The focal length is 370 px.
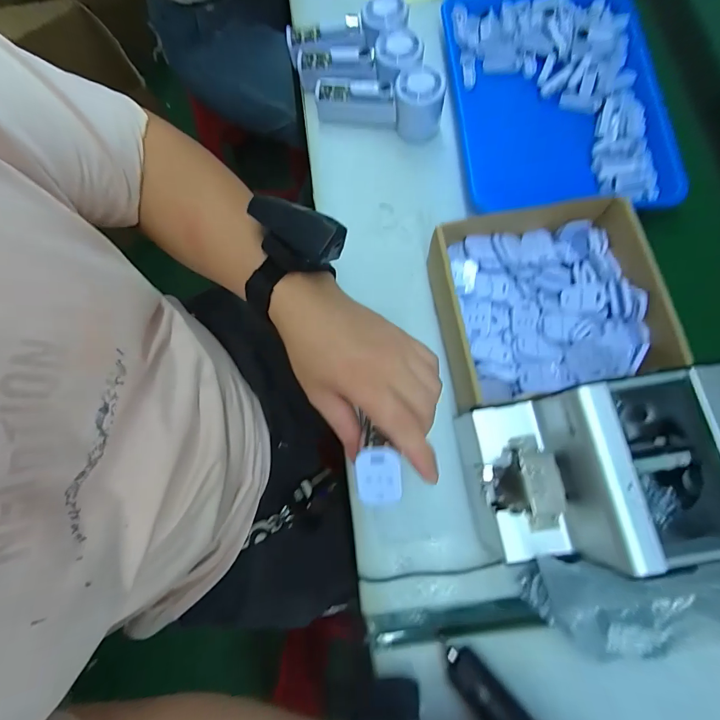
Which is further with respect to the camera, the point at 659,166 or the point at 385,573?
the point at 659,166

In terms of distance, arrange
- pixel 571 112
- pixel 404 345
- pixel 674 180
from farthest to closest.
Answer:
pixel 571 112, pixel 674 180, pixel 404 345

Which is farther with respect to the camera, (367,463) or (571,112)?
(571,112)

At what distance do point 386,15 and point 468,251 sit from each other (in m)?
0.32

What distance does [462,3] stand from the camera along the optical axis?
500 mm

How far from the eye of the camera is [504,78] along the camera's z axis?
0.49m

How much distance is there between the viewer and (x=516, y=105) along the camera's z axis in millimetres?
492

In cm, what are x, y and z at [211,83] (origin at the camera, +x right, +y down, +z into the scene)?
(-30.5, -56.8, 76.7)

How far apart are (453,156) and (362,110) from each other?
13.3 centimetres

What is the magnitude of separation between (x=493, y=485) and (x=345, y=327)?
0.18 metres

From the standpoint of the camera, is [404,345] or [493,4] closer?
[404,345]

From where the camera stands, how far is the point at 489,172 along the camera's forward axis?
0.52 m

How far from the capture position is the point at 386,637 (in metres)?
0.36

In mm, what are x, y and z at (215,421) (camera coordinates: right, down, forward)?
(-127, 54, 329)

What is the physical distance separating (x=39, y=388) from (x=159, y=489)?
117mm

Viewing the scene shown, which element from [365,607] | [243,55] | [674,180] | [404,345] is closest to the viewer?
[404,345]

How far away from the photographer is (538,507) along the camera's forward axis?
11.33 inches

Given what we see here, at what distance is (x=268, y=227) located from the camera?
271 mm

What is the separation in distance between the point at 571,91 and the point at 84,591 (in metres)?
0.70

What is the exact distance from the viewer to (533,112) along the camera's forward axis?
1.610ft

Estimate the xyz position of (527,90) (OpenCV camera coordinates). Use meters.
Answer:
(0.220, -0.353, 0.490)

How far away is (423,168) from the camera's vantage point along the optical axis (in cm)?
50.7

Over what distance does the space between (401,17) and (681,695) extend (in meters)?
0.85
